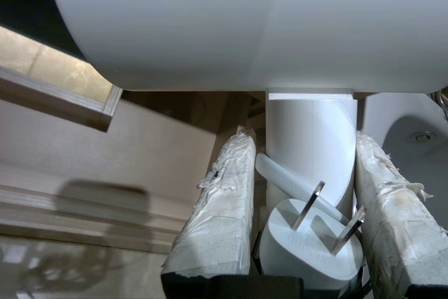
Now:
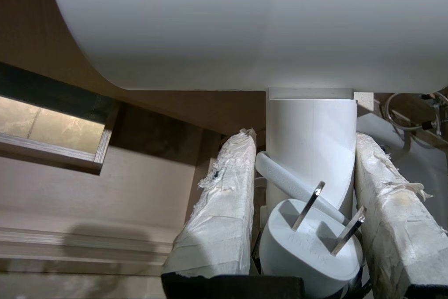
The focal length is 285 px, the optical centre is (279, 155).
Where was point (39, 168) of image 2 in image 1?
[36, 115]
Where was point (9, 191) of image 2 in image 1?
out of view
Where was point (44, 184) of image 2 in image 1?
[41, 135]
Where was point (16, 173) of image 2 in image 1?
[7, 118]
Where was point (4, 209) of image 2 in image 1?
out of view
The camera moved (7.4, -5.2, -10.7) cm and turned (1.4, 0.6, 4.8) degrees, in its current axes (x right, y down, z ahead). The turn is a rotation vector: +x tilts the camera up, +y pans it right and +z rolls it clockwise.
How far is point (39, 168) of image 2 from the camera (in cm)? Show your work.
Match in image 1: (36, 115)
Lens distortion: small
Corrected for the turn = (36, 115) rotated by (-1.4, -0.6, -4.8) degrees = (29, 142)
Disparity in y = 142 − 168 = -26 px
Pixels from centre = 142 − 155 = -13 px
Depth = (focal length × move down − pixels from centre × move ahead) / disparity = (285 × (-5.2) − (-13) × (-10.7)) / (-26) = (-1482 − 139.1) / (-26) = -1621.1 / (-26) = 62.3 cm
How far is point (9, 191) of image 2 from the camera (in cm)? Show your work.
Match in image 1: out of view, so can't triangulate
Estimated depth ≈ 58.3 cm
